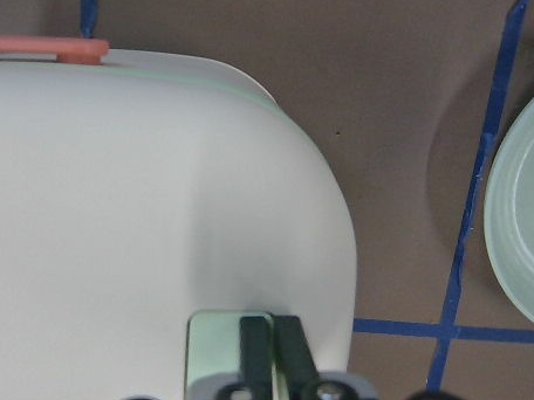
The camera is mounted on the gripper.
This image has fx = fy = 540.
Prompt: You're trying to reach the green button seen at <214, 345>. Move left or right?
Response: left

